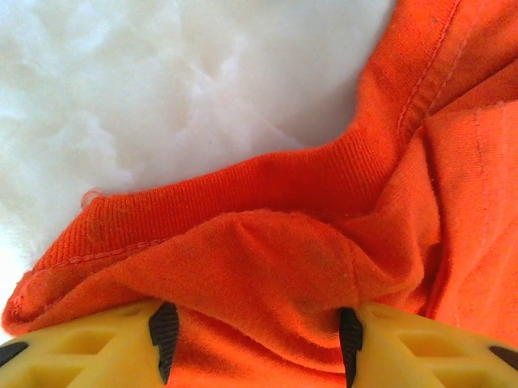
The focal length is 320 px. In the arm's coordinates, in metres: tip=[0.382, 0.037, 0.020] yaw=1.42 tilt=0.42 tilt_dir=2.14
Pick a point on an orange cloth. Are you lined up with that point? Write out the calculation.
Orange cloth: at (396, 214)
Spot straight below the gripper: (256, 312)
Offset right in the picture ≈ 0.038 m
Offset up in the picture ≈ 0.030 m
Picture right, in the arm's axes = (cos(yaw), sin(yaw)) = (cos(1.42), sin(1.42)) = (0.150, 0.989)
Picture up, in the arm's axes = (-sin(yaw), cos(yaw)) = (-0.989, 0.150)
Move = offset right * picture right + offset up * picture up = 0.038 * (0.150, 0.989) + 0.030 * (-0.989, 0.150) = (-0.024, 0.042) m
New position = tip + move = (0.382, 0.037) + (-0.024, 0.042) = (0.358, 0.079) m
Distance to move = sqrt((-0.024)^2 + 0.042^2) = 0.048 m
Lined up (within 0.02 m)? 0.048 >= 0.02, so no
